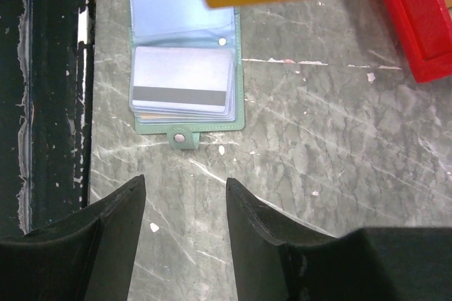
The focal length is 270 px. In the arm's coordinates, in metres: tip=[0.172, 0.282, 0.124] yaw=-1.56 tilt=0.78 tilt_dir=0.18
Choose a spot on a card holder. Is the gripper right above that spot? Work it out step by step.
Card holder: at (172, 23)
Where the gripper would land: (209, 156)
Error right in the image ≈ -0.034 m
Error up in the image ≈ 0.120 m
Image right, in the arm's axes = (cos(yaw), sin(yaw)) = (cos(-1.56), sin(-1.56)) = (0.011, -1.000)
Image up, in the arm's axes = (-sin(yaw), cos(yaw)) = (1.000, 0.011)
Move = error right * image right + error up * image up = -0.034 * (0.011, -1.000) + 0.120 * (1.000, 0.011) = (0.120, 0.035) m
New position = tip + move = (0.172, 0.282) + (0.120, 0.035) = (0.292, 0.317) m
Length of the move = sqrt(0.120^2 + 0.035^2) = 0.125 m
Lined up (within 0.02 m)? 0.125 >= 0.02, so no
